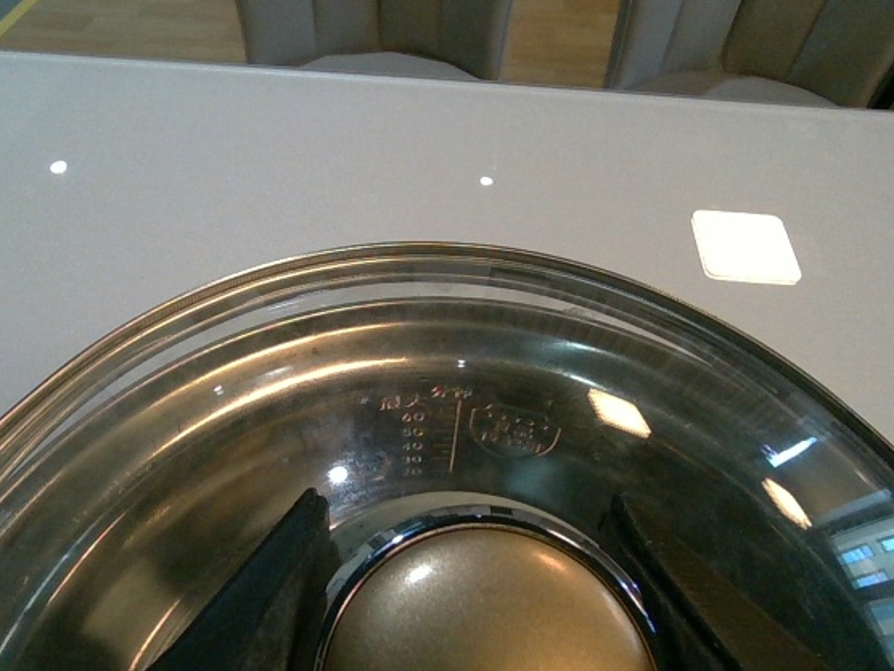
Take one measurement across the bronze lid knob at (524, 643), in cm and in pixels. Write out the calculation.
Actual span ≈ 3.9 cm
Endpoints: (330, 643), (647, 643)
Apparent span = 647 - 330 = 317 px
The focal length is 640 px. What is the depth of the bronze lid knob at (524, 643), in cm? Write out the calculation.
Distance from the camera = focal length · actual span / apparent span = 640 · 3.9 / 317 = 7.9 cm
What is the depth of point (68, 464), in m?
0.151
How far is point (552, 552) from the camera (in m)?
0.082
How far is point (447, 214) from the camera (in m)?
0.443
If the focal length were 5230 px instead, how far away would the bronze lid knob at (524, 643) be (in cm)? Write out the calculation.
Distance from the camera = focal length · actual span / apparent span = 5230 · 3.9 / 317 = 64.3 cm
